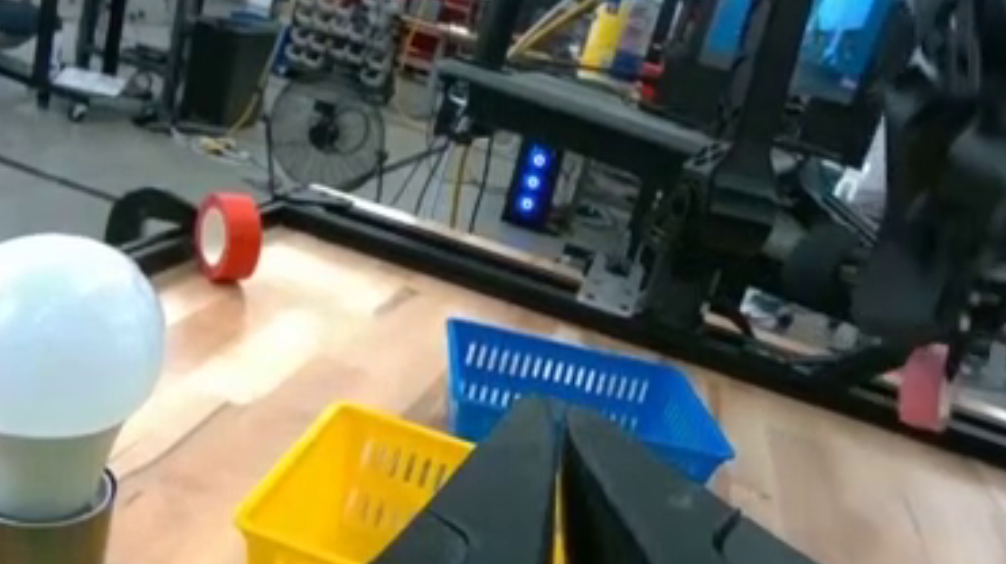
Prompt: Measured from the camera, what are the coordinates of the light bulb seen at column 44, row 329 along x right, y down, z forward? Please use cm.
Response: [-10.3, 1.0, 20.8]

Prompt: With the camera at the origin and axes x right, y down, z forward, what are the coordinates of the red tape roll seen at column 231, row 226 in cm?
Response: [-17.1, -4.4, 61.5]

